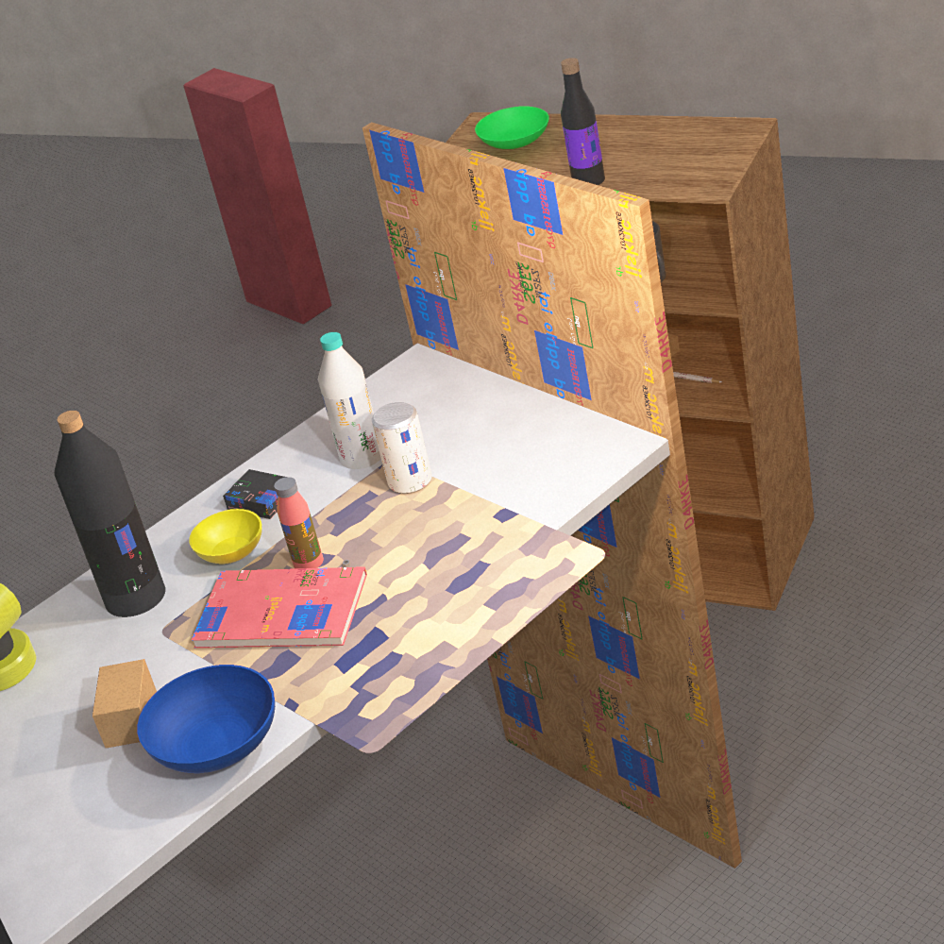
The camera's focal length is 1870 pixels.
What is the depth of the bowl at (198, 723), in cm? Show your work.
Physical size ≈ 17.2 cm
Edges: (146, 750), (271, 687)
Size in the image = √((271 − 146)² + (750 − 687)²) = 140 px
Distance from the camera = focal length × physical size ÷ size in the image = 1870 × 17.2 ÷ 140 = 229.7 cm
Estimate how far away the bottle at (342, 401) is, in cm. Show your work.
Physical size ≈ 6.6 cm
Edges: (324, 406), (368, 394)
Size in the image = √((368 − 324)² + (406 − 394)²) = 46 px
Distance from the camera = focal length × physical size ÷ size in the image = 1870 × 6.6 ÷ 46 = 268.3 cm
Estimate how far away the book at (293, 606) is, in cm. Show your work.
Physical size ≈ 21.7 cm
Edges: (204, 609), (356, 605)
Size in the image = √((356 − 204)² + (609 − 605)²) = 152 px
Distance from the camera = focal length × physical size ÷ size in the image = 1870 × 21.7 ÷ 152 = 267.0 cm
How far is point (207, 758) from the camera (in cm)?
233.1
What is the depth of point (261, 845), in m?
3.478
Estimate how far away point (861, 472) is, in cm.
405.4
